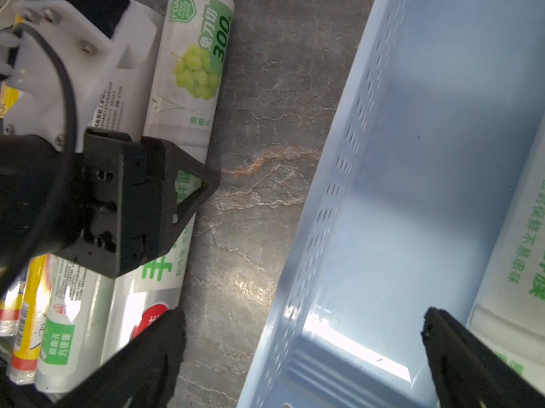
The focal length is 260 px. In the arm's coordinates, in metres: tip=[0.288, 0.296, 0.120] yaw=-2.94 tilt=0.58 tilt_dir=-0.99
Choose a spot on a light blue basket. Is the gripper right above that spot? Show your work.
Light blue basket: at (468, 31)
Going straight down, the gripper lands at: (335, 263)
Error right in the image ≈ 0.094 m
Error up in the image ≈ 0.156 m
Image right, in the arm's axes = (cos(yaw), sin(yaw)) = (cos(-2.94), sin(-2.94)) = (-0.980, -0.200)
Image up, in the arm's axes = (-sin(yaw), cos(yaw)) = (0.200, -0.980)
Move = error right × image right + error up × image up = 0.094 × (-0.980, -0.200) + 0.156 × (0.200, -0.980) = (-0.061, -0.172) m
Target = tip + move = (0.288, 0.296) + (-0.061, -0.172) = (0.227, 0.124) m
Distance to move = √((-0.061)² + (-0.172)²) = 0.182 m
Lined up (within 0.02 m)? 0.182 ≥ 0.02, so no
